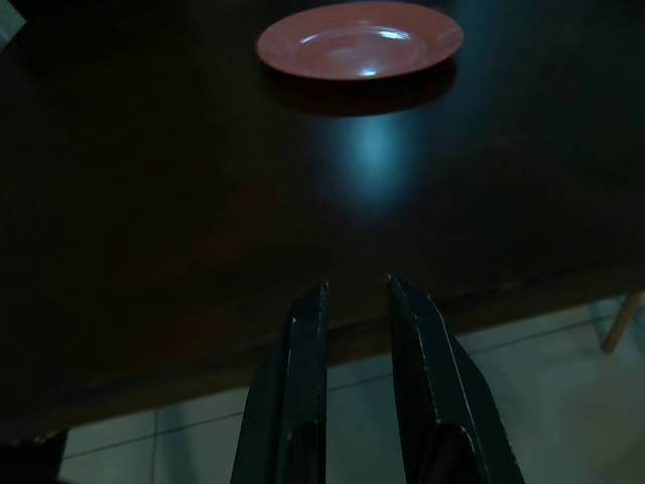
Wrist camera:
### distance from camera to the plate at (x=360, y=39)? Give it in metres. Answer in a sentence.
Its depth is about 0.394 meters.

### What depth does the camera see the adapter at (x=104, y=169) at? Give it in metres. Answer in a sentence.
The camera can't see the adapter from here.

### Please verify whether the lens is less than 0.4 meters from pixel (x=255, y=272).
Yep

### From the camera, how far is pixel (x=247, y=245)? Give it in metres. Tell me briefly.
About 0.212 meters from the camera.

